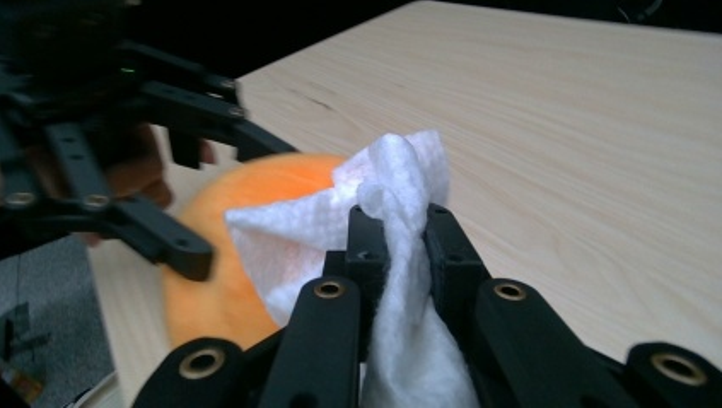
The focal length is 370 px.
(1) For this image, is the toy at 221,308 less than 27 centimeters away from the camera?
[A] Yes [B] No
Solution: A
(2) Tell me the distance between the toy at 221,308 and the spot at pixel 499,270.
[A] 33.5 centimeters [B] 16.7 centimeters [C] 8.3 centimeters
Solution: B
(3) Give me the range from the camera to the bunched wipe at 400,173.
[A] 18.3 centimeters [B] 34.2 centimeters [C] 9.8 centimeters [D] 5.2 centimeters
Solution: C
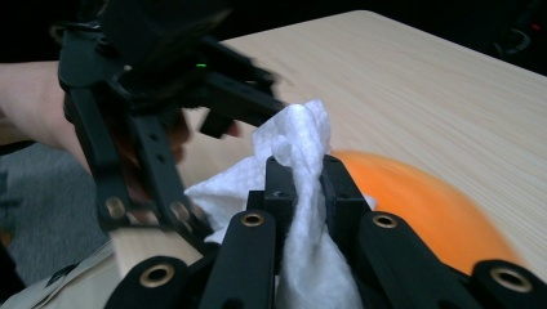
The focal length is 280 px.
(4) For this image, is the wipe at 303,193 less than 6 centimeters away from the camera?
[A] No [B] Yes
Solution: A
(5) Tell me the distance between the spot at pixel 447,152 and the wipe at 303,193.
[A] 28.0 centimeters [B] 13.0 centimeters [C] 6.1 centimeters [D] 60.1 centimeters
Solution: A
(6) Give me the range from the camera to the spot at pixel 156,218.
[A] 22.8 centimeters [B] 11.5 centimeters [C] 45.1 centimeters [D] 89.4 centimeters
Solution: B
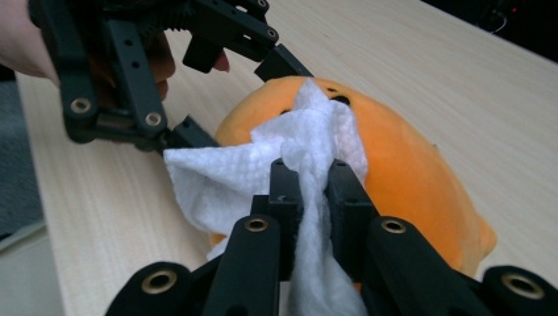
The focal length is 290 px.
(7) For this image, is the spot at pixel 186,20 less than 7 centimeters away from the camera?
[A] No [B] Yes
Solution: A
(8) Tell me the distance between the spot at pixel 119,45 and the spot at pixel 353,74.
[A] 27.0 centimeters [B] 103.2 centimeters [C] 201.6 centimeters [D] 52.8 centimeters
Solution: A
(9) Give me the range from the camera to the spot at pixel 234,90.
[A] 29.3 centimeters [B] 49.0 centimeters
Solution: A
